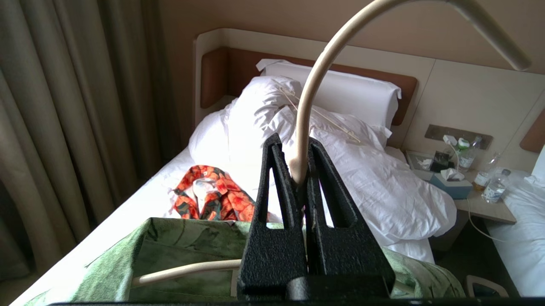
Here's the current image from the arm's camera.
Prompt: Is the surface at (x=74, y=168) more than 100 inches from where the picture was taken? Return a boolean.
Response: false

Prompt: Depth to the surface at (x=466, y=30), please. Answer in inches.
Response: 53.1 inches

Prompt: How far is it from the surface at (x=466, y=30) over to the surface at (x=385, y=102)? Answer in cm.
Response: 53.3 centimetres

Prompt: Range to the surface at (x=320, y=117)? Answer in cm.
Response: 116.8 centimetres

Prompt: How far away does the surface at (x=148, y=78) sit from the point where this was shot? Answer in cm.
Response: 186.0 centimetres

